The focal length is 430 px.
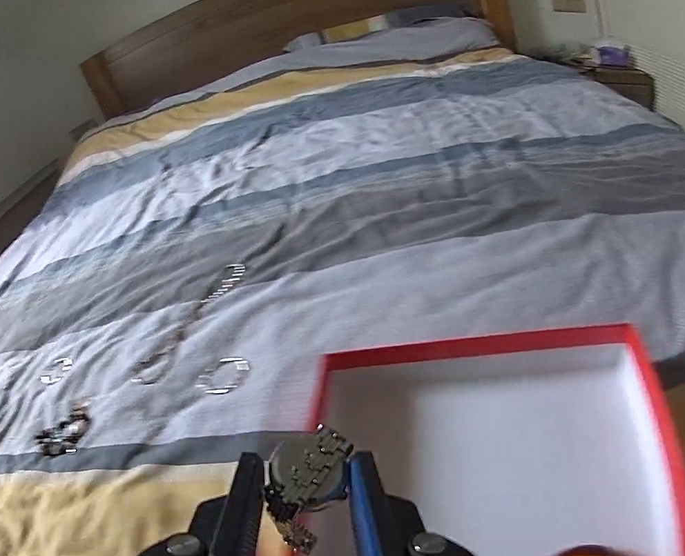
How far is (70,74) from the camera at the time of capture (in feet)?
5.208

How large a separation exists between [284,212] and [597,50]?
165.6 cm

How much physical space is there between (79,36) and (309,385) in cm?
209.4

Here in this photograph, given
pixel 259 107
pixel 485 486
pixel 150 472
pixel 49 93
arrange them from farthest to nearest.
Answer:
pixel 49 93, pixel 259 107, pixel 150 472, pixel 485 486

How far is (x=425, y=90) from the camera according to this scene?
3.086ft

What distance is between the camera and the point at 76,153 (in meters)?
1.386

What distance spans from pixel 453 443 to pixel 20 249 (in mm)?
1149

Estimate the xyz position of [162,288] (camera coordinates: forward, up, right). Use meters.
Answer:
(0.477, -0.007, -0.214)

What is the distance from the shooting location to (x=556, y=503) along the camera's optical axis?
0.617 feet

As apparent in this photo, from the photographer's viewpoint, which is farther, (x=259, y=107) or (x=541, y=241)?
(x=259, y=107)

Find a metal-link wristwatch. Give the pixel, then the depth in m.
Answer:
[310,476], 0.105 m

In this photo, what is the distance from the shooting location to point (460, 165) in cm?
54.4

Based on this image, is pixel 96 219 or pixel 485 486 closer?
pixel 485 486

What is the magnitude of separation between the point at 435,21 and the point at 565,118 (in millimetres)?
994

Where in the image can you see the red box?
[672, 441]

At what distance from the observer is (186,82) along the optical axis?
5.376 ft

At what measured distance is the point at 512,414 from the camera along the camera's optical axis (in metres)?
0.240

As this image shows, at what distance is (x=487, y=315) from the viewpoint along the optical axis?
1.012 feet

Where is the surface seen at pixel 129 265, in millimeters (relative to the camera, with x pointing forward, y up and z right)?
(555, 26, -302)
